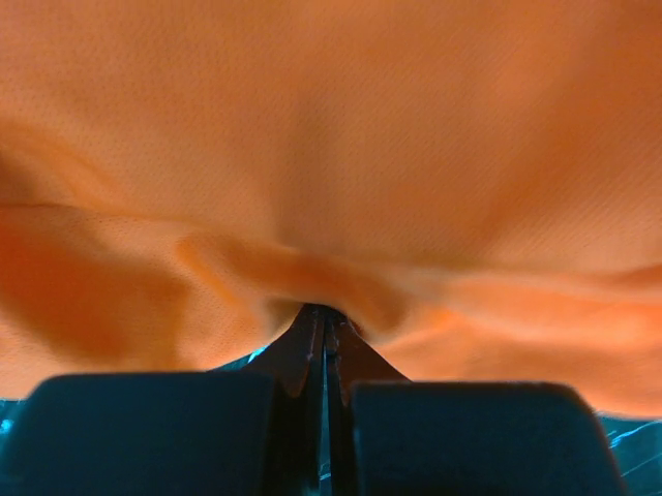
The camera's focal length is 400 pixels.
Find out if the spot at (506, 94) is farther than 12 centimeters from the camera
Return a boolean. false
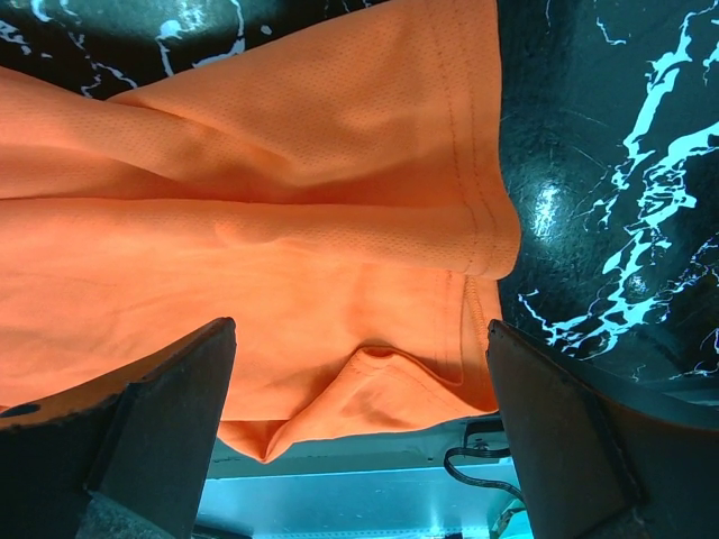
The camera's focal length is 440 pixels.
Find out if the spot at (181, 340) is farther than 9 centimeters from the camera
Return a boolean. true
